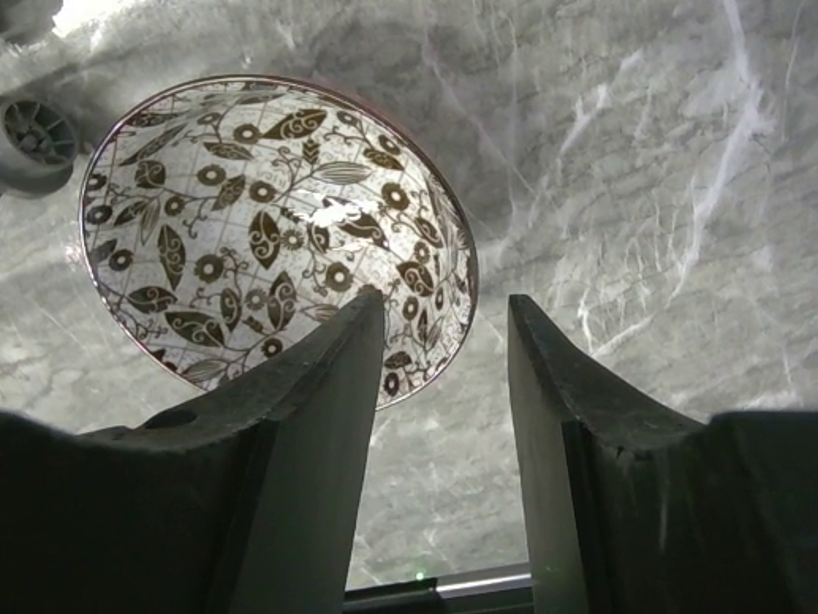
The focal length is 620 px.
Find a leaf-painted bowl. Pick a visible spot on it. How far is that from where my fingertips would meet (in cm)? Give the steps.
Where the fingertips would meet: pixel (442, 308), depth ~ 14.9 cm
Leaf-painted bowl: pixel (247, 201), depth ~ 22.2 cm
Ahead = object depth - fingertip depth = 22.2 - 14.9 = 7.3 cm
Right of the fingertips ~ -7.2 cm
Down from the fingertips ~ -2.9 cm
Straight-line distance = sqrt(ahead**2 + right**2 + down**2) = sqrt(7.3**2 + (-7.2)**2 + (-2.9)**2) = 10.7 cm
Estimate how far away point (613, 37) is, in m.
0.199
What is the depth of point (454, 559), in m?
0.338
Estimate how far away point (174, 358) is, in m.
0.205
